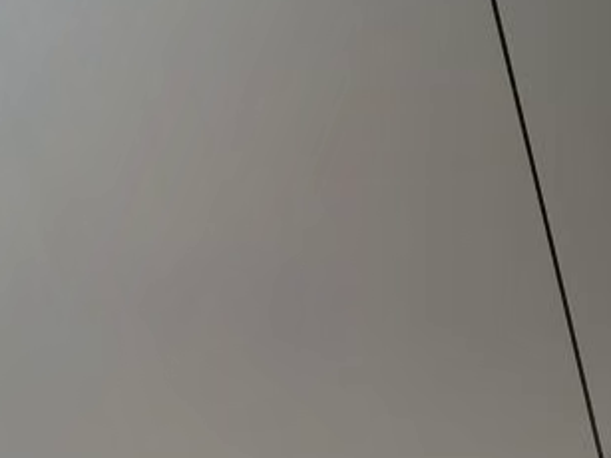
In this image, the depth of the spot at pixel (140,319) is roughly 48cm.
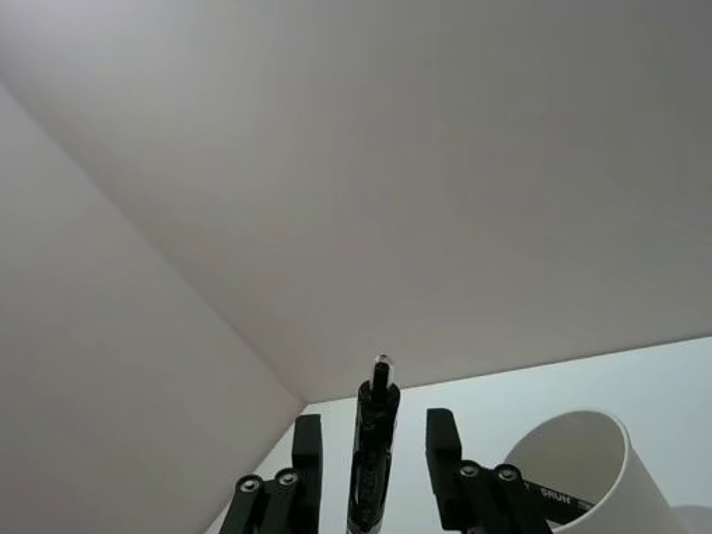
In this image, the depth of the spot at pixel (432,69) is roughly 53cm.
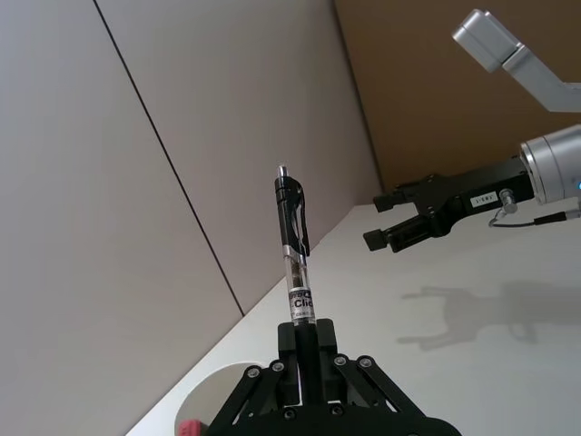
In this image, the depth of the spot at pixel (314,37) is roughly 82cm.
